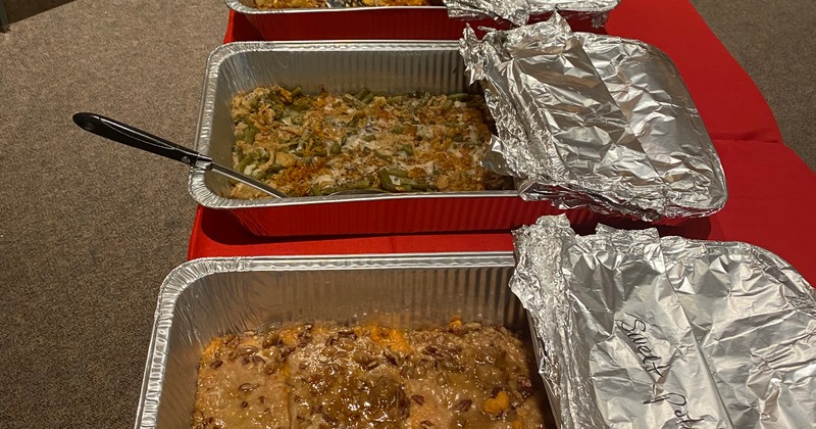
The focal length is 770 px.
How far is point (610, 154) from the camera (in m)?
0.796
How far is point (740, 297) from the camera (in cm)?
68.6
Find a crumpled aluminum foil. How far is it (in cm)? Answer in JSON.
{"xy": [595, 122], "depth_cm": 82.8}
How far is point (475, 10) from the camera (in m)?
0.971
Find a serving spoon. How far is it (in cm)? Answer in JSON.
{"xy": [163, 147], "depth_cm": 76.0}
